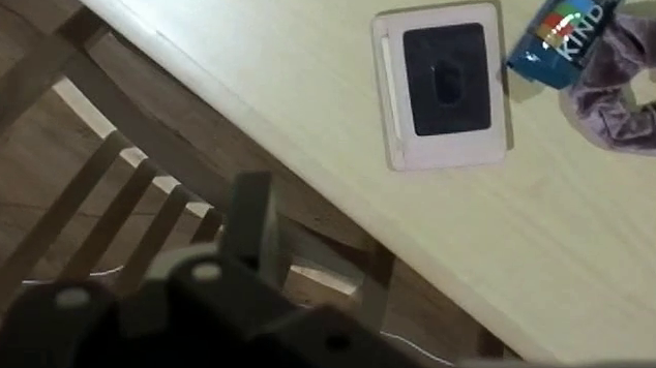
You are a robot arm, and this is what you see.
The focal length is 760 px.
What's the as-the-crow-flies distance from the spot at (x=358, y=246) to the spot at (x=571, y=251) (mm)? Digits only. 415
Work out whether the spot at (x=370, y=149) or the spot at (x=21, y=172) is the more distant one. spot at (x=21, y=172)
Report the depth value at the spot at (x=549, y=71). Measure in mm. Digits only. 457
